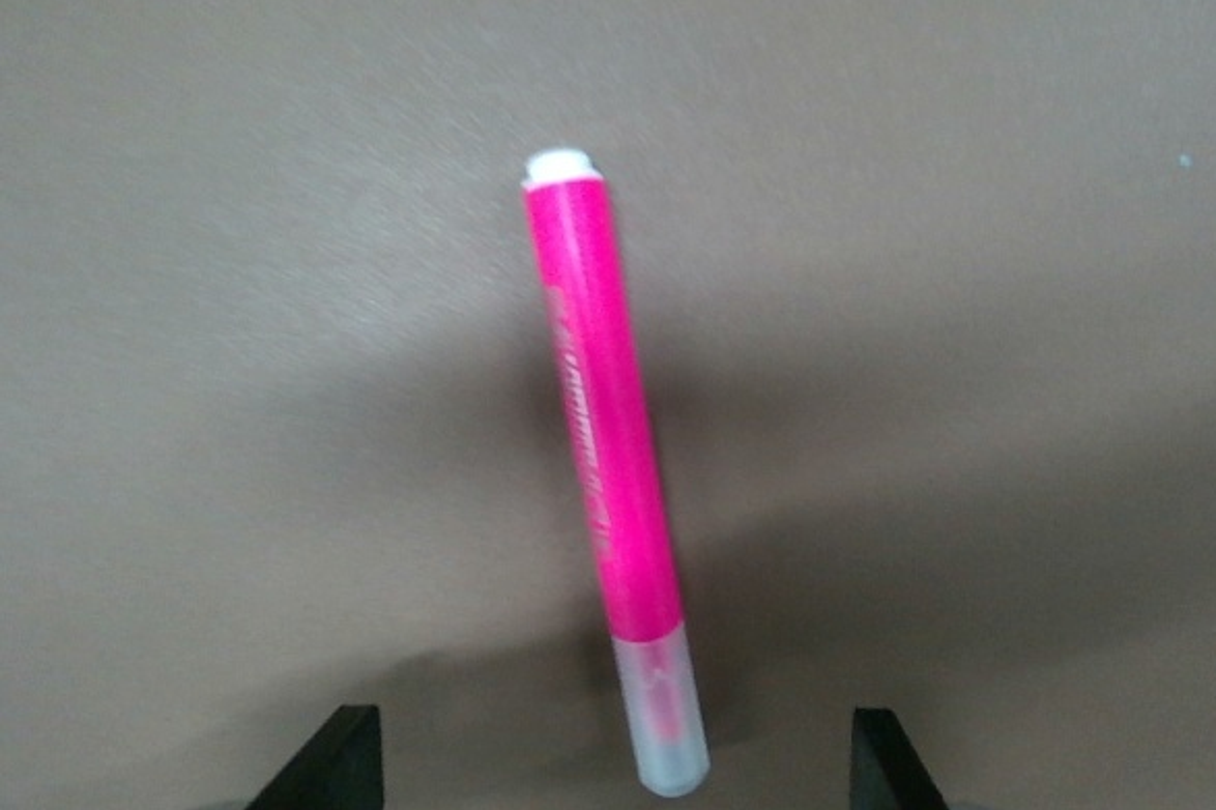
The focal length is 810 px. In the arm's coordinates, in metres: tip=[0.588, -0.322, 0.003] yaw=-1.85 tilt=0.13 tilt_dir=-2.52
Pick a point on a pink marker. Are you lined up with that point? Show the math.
Pink marker: at (610, 477)
Going straight down, the gripper lands at: (618, 725)
Error right in the picture: about -0.001 m
Error up in the picture: about 0.054 m
Picture right, in the arm's axes = (cos(yaw), sin(yaw)) = (cos(-1.85), sin(-1.85)) = (-0.276, -0.961)
Picture up, in the arm's axes = (-sin(yaw), cos(yaw)) = (0.961, -0.276)
Move = error right * picture right + error up * picture up = -0.001 * (-0.276, -0.961) + 0.054 * (0.961, -0.276) = (0.052, -0.014) m
Target = tip + move = (0.588, -0.322) + (0.052, -0.014) = (0.640, -0.336) m
Distance to move = sqrt(0.052^2 + (-0.014)^2) = 0.054 m
Lined up (within 0.02 m)? 0.054 >= 0.02, so no
